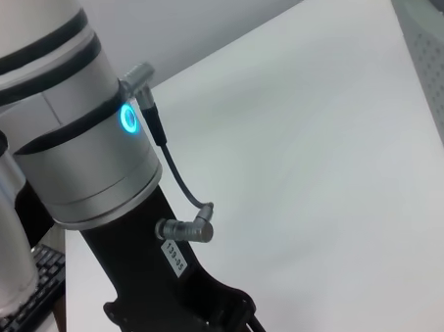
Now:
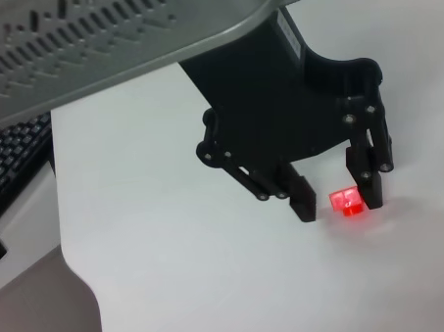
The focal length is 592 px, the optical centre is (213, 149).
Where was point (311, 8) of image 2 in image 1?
[310, 178]
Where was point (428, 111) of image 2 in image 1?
[419, 279]
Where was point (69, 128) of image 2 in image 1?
[82, 283]
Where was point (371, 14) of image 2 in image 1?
[364, 186]
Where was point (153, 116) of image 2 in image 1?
hidden
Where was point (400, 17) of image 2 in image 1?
[389, 190]
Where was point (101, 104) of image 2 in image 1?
hidden
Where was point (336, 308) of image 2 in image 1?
out of view
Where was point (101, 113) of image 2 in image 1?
hidden
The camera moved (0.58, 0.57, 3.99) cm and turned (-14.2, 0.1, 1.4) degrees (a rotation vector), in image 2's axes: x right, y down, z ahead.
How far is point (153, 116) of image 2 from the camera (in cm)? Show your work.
In image 1: hidden, so can't triangulate
Estimated depth ~ 43.9 cm
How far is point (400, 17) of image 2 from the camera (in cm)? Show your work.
In image 1: (389, 190)
Lens distortion: small
Corrected for the turn = (389, 190) rotated by (14.2, -0.1, -1.4) degrees = (390, 38)
Parallax in y = 38 - 17 = 21 px
Pixels from centre = 38 - 149 = -111 px
Depth = (focal length * move down - pixels from centre * move ahead) / parallax = (592 * 0.57 - (-111) * 3.99) / 21 = (337.44 - (-442.89)) / 21 = 780.33 / 21 = 37.2 cm
